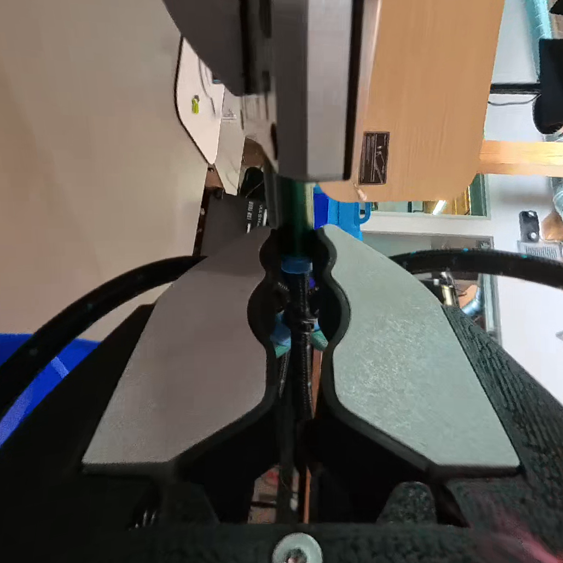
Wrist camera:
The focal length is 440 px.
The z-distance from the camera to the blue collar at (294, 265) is 12.4 centimeters.
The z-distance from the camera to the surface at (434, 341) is 8.5 centimeters.
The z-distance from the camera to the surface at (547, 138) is 355.0 centimeters.
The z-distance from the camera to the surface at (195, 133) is 52.5 centimeters.
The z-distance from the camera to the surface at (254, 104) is 11.3 centimeters.
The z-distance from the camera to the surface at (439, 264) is 11.8 centimeters.
